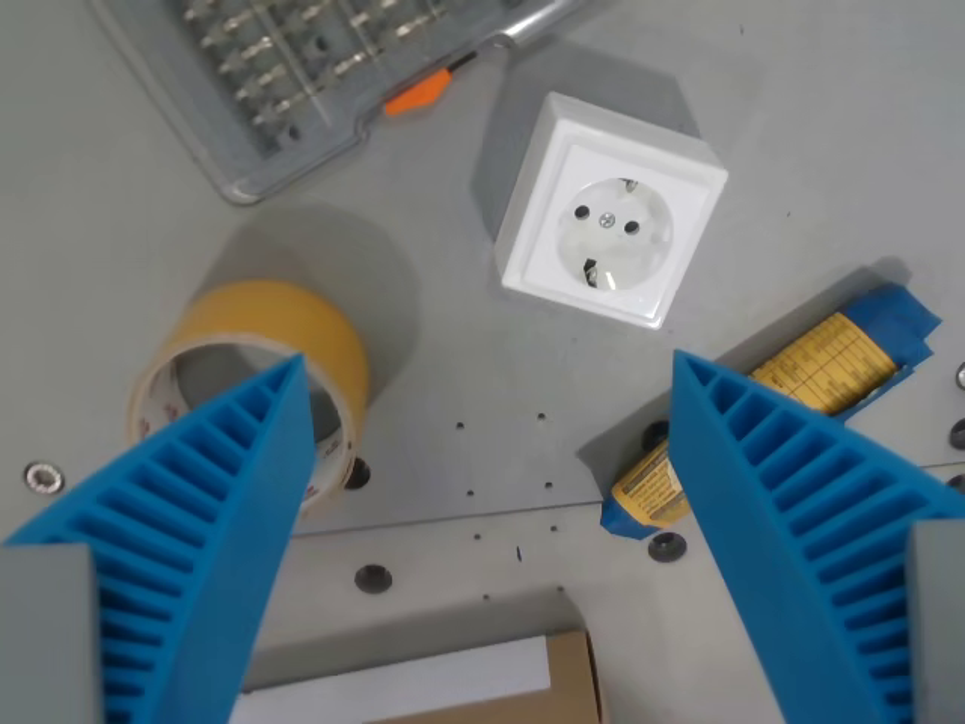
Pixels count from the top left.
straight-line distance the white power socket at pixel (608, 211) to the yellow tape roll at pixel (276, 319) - 0.128 m
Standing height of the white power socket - 0.050 m
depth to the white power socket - 0.324 m
